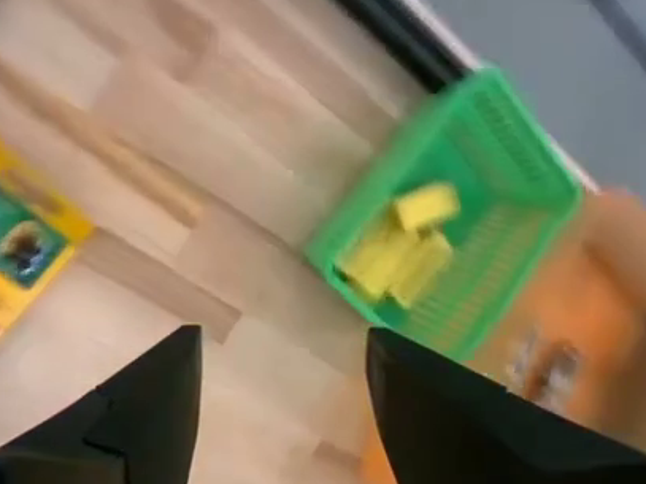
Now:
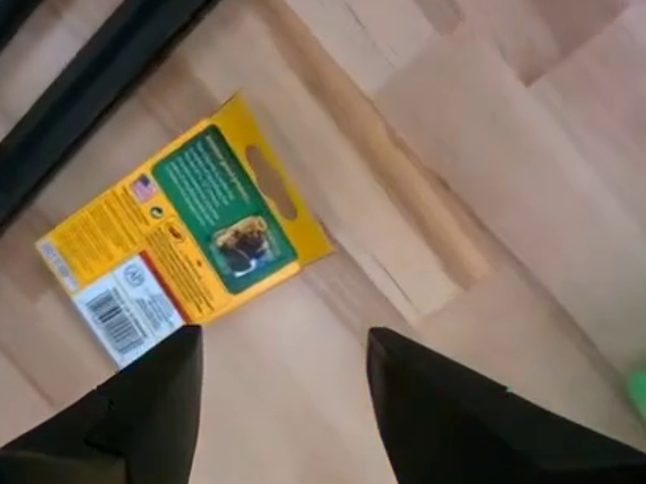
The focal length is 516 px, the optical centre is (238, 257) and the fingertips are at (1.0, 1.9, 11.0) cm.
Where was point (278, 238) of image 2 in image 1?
[49, 233]
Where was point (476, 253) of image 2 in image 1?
[190, 201]
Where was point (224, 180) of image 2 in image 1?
out of view
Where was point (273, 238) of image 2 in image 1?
[45, 234]
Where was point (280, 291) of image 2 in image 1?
[63, 274]
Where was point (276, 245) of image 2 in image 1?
[49, 238]
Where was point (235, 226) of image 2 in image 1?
[10, 234]
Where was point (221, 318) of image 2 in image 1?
[23, 314]
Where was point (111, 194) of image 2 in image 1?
out of view
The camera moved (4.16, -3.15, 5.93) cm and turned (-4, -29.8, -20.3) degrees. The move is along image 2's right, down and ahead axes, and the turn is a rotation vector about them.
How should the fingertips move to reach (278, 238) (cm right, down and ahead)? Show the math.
In image 1: (49, 233)
Lens distortion: small
With the camera's turn undone = (49, 233) rotated by (4, 29.8, 20.3) degrees = (346, 183)
Parallax in x = 346 - 278 = 68 px
Pixels from centre = 346 - 238 = 108 px
Depth = (focal length · move right - pixels from centre · move ahead) / parallax = (516 · 4.16 - 108 · 5.93) / 68 = (2146.56 - 640.44) / 68 = 1506.12 / 68 = 22.1 cm
Right of the camera = (x - centre x) · depth / focal length = (278 - 238) · 22.1 / 516 = 1.7 cm
Down from the camera = (y - centre y) · depth / focal length = (238 - 257) · 22.1 / 516 = -0.8 cm
From the fingertips = (right, down, depth) - fingertips = (1.7, -0.8, 22.1) - (1.0, 1.9, 11.0) = (0.7, -2.7, 11.1) cm
Between the fingers? no
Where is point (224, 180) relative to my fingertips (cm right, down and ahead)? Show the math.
In image 1: out of view, so can't triangulate
Depth ≈ 21.6 cm
Right of the camera = (x - centre x) · depth / focal length = (224 - 238) · 21.6 / 516 = -0.6 cm
Down from the camera = (y - centre y) · depth / focal length = (180 - 257) · 21.6 / 516 = -3.2 cm
From the fingertips = (right, down, depth) - fingertips = (-0.6, -3.2, 21.6) - (1.0, 1.9, 11.0) = (-1.6, -5.1, 10.6) cm
Between the fingers? no
